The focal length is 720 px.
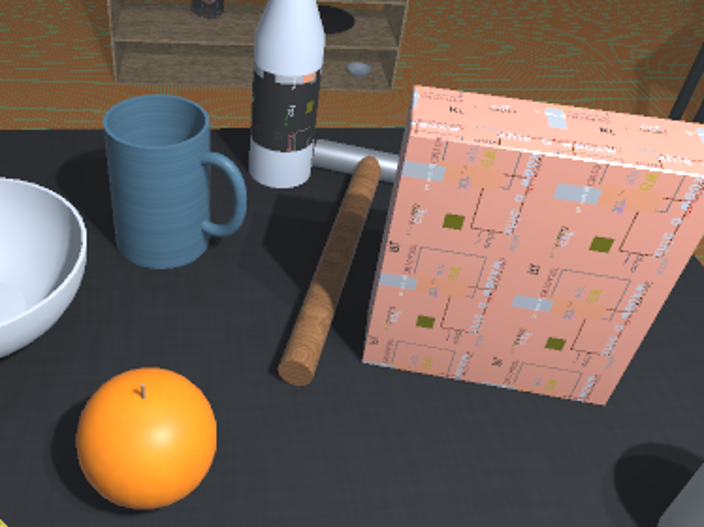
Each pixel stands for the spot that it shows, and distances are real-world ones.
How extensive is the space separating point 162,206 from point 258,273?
0.325 feet

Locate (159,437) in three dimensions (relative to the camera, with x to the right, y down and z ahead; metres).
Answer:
(-0.103, 0.093, 0.379)

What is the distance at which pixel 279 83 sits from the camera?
612 millimetres

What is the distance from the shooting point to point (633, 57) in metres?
2.662

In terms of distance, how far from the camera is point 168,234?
21.88 inches

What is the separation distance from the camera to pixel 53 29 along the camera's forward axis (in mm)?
2352

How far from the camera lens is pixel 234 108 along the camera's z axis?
6.862ft

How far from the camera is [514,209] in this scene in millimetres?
432

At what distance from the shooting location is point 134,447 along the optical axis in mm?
374

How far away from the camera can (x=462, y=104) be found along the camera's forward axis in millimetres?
439

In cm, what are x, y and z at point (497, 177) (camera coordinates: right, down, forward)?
(8.1, -4.8, 41.9)

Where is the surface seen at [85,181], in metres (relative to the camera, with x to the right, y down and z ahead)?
(-0.248, -0.076, 0.652)

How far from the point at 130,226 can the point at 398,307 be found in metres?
0.220

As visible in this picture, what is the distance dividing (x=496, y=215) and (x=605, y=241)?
6.5cm

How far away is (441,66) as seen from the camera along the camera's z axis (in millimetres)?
2445
